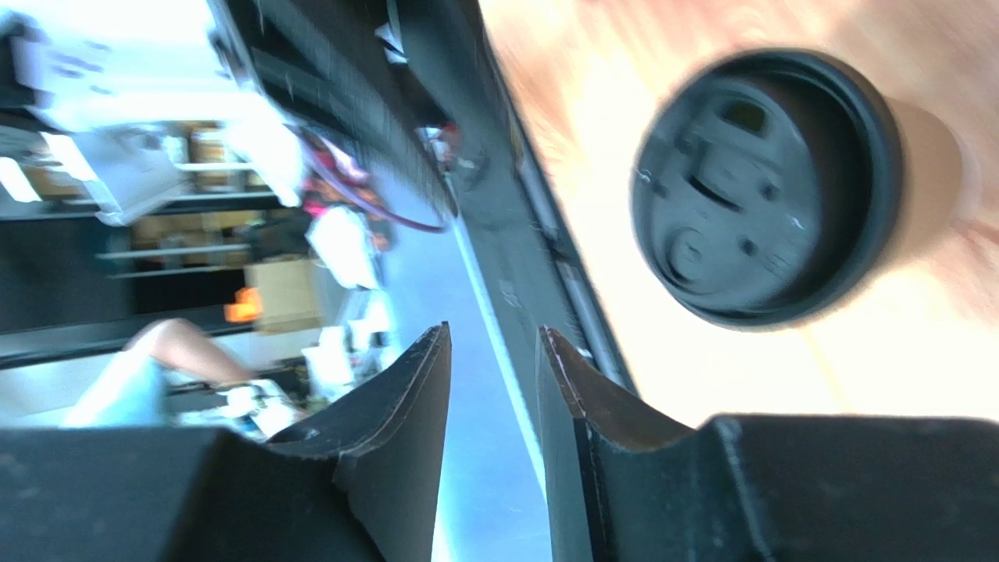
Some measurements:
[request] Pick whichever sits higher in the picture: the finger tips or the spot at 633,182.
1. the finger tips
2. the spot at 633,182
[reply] 2
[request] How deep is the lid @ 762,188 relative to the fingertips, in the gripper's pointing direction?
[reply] 3.0 cm
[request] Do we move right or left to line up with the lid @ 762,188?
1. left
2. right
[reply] 2
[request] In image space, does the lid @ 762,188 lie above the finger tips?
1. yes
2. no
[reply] 1
